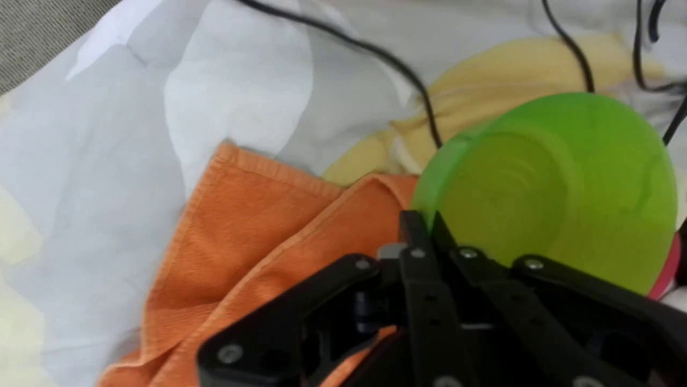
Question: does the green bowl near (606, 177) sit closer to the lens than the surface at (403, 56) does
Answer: yes

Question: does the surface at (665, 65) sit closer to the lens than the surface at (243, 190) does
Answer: no

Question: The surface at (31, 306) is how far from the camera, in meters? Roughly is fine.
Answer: 0.27 m

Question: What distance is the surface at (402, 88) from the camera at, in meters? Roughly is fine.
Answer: 0.30 m

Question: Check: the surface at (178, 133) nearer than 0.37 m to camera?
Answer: yes

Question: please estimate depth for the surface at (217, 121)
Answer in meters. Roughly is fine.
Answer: 0.27 m

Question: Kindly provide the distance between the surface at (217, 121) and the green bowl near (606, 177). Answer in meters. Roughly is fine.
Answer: 0.23 m

